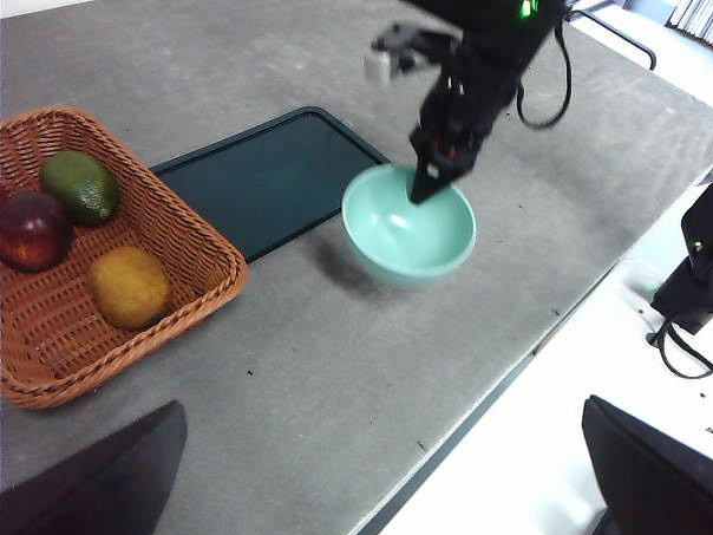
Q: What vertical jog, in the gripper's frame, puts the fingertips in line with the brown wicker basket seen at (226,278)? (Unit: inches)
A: down 3.2
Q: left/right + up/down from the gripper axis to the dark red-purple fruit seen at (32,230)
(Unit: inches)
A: left 11.4 and down 1.6
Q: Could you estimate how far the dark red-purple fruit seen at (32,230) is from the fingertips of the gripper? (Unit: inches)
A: 17.1
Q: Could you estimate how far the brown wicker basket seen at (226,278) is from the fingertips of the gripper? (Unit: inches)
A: 13.9
